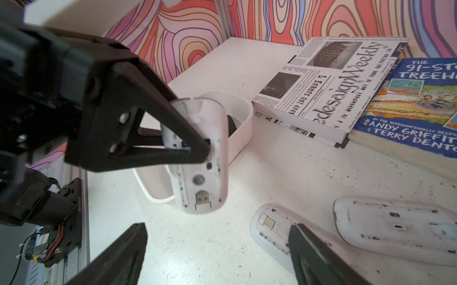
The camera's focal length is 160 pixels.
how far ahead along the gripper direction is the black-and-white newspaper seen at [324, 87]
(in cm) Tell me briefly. Roughly 25.6 cm ahead of the tips.
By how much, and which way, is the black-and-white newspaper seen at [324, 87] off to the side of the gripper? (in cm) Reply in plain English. 19.5 cm to the right to line up with the black-and-white newspaper seen at [324, 87].
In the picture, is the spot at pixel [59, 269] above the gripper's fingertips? No.
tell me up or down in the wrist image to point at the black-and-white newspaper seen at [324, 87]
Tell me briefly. Needs to go up.
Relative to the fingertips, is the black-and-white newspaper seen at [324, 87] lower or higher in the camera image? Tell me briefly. In the camera image, the black-and-white newspaper seen at [324, 87] appears higher than the fingertips.
